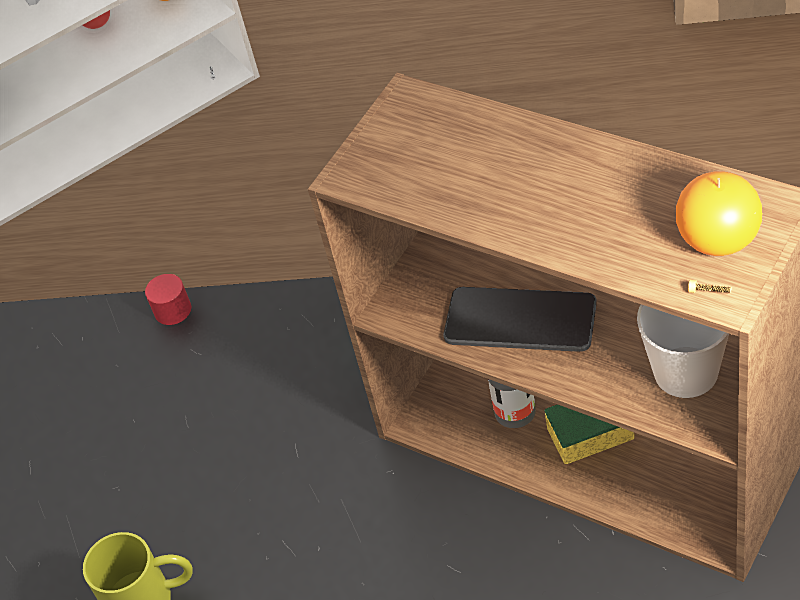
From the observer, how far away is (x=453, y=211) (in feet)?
5.064

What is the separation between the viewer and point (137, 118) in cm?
347.2

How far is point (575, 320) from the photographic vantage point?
169.8 cm

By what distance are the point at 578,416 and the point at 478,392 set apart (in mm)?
145

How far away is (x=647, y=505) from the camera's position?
1.799 metres

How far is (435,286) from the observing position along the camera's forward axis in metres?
1.768

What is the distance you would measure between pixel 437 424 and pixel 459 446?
1.68 inches

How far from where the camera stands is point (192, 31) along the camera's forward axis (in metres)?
3.354

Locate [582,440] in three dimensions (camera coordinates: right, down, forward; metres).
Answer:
(0.206, 0.159, 1.822)

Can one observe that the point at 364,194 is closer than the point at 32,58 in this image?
Yes

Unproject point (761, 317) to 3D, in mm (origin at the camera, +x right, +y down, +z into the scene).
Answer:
(319, 15, 1421)

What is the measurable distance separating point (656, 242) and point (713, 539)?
0.433 metres

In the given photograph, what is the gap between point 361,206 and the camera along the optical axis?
61.66 inches

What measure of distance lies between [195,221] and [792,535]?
5.832ft

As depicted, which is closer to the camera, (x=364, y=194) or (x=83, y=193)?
(x=364, y=194)

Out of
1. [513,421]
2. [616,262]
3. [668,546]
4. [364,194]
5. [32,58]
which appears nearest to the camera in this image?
[616,262]

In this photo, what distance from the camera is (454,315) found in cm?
172.7
